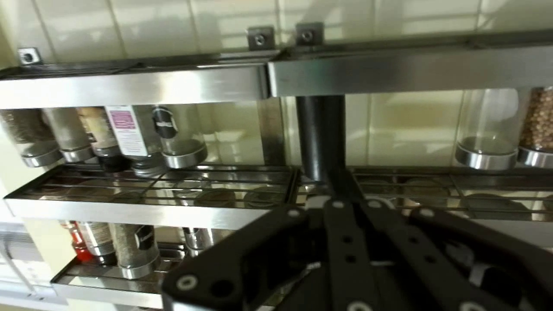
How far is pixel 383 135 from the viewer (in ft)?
1.04

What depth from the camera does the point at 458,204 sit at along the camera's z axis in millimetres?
284

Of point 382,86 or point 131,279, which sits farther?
point 131,279

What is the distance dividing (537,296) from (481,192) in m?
0.24

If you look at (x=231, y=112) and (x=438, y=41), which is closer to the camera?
(x=438, y=41)

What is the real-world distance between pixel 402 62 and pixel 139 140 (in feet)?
0.81

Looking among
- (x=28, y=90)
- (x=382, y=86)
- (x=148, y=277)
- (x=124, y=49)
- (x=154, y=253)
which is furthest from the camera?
(x=148, y=277)

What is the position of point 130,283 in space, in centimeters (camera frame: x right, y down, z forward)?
(-17.9, 15.3, 38.2)

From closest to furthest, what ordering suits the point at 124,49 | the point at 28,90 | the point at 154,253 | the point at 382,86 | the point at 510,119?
the point at 382,86, the point at 510,119, the point at 28,90, the point at 124,49, the point at 154,253

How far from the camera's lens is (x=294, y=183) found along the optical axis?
324mm

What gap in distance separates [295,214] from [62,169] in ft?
1.30

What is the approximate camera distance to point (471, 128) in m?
0.26

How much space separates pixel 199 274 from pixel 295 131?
0.844 feet

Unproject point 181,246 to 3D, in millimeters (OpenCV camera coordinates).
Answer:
(-135, 125, 438)

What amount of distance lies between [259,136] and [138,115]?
0.12 metres

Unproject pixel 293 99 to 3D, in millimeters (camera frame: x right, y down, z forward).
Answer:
(15, -58, 319)

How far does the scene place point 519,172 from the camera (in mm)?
310

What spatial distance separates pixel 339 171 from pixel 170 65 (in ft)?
0.74

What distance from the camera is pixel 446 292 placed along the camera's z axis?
74 millimetres

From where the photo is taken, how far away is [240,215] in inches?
11.32

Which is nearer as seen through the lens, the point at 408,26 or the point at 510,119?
the point at 510,119

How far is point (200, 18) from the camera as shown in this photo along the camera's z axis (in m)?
0.30

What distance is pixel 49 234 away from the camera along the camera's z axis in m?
0.46
